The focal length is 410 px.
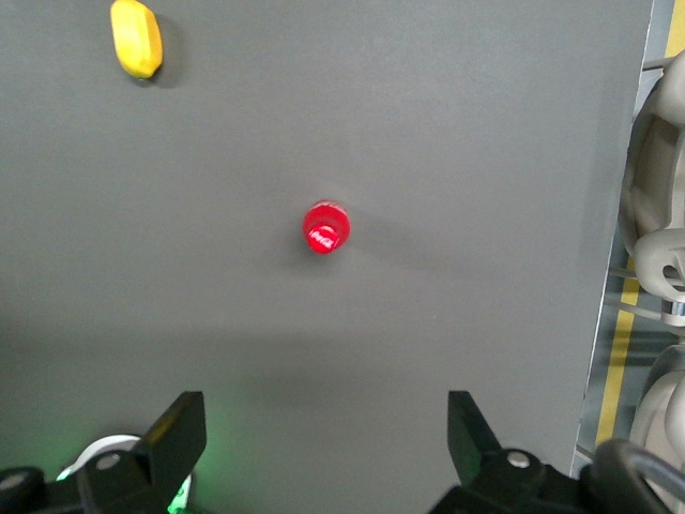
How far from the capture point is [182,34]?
1.644ft

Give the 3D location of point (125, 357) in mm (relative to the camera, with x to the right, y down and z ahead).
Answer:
(-311, 140, 574)

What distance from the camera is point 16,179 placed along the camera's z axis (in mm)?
525

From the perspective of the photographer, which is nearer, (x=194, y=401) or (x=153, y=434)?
(x=153, y=434)

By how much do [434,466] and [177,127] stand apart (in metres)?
0.605

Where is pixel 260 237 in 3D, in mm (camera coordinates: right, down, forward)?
(-116, -27, 550)

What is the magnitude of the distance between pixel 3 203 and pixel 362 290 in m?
0.482

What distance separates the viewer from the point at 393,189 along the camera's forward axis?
1.791ft

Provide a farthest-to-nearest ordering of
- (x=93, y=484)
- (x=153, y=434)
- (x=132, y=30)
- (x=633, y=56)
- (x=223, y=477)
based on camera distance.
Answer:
(x=223, y=477)
(x=633, y=56)
(x=132, y=30)
(x=153, y=434)
(x=93, y=484)

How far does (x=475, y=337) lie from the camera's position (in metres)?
0.589

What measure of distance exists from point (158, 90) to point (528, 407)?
2.213ft

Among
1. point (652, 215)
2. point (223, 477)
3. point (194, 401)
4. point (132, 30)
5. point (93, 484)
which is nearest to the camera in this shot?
point (93, 484)

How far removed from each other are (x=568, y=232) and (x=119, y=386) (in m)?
0.666

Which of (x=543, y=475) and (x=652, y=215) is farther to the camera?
(x=652, y=215)

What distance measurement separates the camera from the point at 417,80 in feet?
1.713

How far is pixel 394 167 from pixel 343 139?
76mm

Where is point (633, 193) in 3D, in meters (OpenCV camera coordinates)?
(0.591, -0.133, 0.846)

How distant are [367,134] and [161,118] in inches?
10.33

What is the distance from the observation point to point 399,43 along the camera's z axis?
513 millimetres

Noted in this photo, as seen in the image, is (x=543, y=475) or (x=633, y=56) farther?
(x=633, y=56)

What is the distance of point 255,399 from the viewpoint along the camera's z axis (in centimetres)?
59.4

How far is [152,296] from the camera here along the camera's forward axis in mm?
559

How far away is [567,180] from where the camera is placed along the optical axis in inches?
21.76
